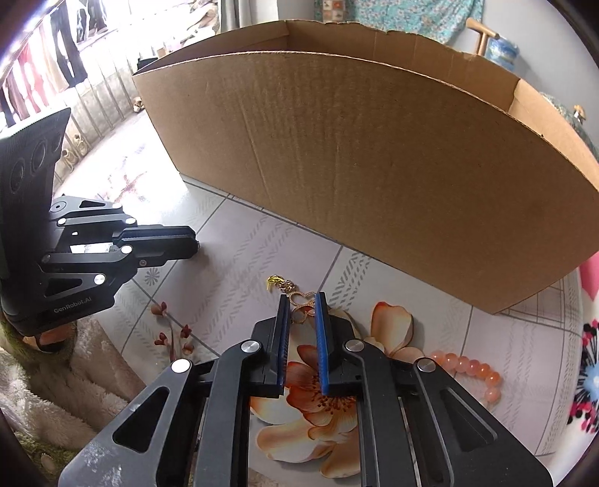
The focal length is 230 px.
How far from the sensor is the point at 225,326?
125mm

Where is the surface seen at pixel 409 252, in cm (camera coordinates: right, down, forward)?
(5.6, 0.3, 11.5)

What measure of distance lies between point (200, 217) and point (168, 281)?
5.6 cm

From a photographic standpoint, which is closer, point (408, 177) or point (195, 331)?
point (408, 177)

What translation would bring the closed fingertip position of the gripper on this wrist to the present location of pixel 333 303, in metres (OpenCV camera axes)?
(0.015, -0.004, 0.000)

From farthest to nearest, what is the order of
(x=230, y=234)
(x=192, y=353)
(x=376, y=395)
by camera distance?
(x=230, y=234), (x=192, y=353), (x=376, y=395)

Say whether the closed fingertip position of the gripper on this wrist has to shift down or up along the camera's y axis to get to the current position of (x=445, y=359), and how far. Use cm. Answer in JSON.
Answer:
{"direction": "down", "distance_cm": 2.7}

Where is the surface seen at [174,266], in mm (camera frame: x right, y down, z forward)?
(-94, 14, 146)

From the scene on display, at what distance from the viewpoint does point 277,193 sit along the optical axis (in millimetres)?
138

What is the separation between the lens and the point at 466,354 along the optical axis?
0.344 ft

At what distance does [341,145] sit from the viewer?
0.082m

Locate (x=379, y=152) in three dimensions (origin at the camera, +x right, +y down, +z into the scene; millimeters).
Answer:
(27, -34, 75)

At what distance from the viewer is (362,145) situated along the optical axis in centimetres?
7.7

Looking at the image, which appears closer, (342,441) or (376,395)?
(376,395)

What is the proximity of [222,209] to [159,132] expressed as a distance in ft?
0.300

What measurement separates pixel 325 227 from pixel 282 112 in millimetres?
77

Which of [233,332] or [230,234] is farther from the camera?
[230,234]

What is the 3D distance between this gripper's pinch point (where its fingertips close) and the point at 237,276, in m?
0.049

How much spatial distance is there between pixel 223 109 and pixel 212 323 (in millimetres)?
119

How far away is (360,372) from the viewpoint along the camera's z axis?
0.069 meters

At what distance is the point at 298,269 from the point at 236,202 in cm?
7.5

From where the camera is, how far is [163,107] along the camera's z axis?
0.114 metres

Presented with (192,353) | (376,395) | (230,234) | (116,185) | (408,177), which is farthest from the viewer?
(116,185)

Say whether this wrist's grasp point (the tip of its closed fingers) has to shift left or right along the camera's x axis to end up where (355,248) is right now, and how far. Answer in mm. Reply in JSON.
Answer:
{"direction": "right", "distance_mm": 30}

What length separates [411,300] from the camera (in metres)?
0.127

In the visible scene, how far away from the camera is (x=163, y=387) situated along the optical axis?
52 mm

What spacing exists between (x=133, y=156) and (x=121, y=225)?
182mm
